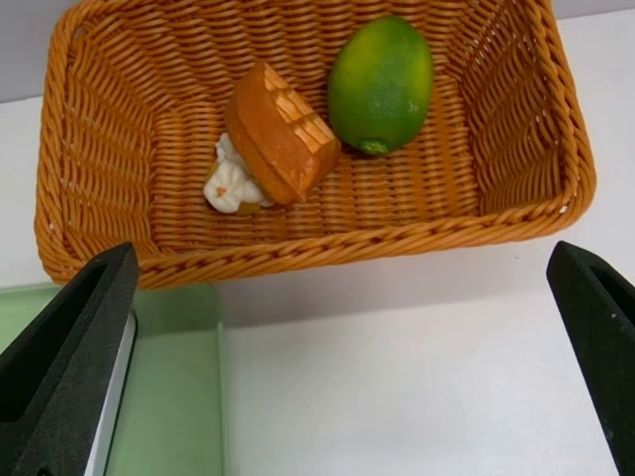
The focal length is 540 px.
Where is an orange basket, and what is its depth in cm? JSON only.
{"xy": [340, 244], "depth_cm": 26.7}
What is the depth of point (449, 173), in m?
0.354
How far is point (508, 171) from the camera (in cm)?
32.0
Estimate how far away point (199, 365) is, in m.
0.347
